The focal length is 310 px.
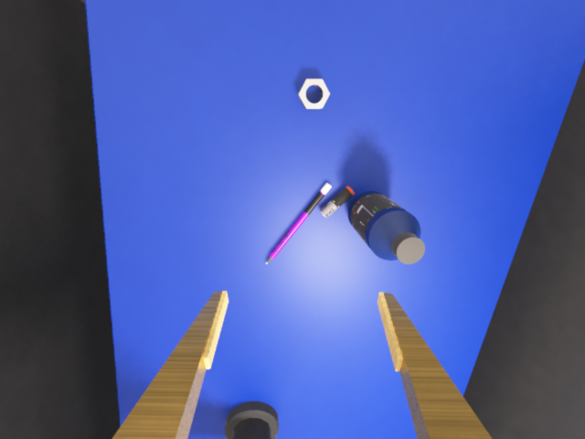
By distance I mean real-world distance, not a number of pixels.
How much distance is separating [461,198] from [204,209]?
1.178 ft

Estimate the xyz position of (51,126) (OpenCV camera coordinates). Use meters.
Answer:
(-0.525, -0.203, 0.695)

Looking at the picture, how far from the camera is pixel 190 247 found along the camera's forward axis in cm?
43.2

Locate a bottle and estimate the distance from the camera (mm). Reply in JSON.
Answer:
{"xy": [387, 228], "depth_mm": 336}

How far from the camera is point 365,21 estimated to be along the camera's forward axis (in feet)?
1.190

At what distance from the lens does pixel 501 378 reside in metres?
0.691

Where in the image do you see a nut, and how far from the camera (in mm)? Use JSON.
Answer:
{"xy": [322, 90], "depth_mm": 367}

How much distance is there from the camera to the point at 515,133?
0.422 metres

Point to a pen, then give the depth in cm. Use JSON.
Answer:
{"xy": [299, 221], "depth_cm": 42.6}

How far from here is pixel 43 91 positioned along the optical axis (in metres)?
0.661

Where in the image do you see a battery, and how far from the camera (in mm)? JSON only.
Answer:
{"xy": [336, 201], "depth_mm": 416}

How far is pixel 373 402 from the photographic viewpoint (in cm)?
55.8

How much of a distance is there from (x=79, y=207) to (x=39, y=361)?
371mm

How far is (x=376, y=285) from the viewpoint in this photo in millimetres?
480

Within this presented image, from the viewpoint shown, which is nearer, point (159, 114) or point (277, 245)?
point (159, 114)

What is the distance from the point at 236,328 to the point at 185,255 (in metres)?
0.140

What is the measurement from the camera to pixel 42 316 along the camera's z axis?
71.2 centimetres

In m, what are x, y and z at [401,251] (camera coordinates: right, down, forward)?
(0.111, 0.033, 0.316)

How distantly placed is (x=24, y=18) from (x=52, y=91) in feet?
0.448
